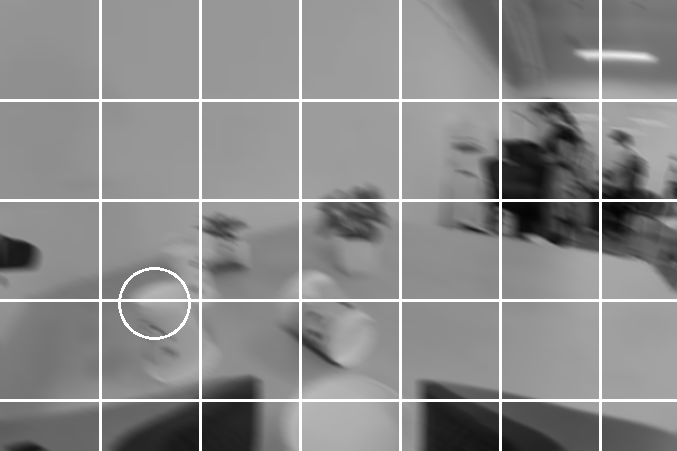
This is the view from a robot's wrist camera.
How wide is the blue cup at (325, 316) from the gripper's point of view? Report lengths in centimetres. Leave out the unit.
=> 6.1
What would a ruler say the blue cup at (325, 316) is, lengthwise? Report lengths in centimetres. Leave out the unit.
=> 10.3
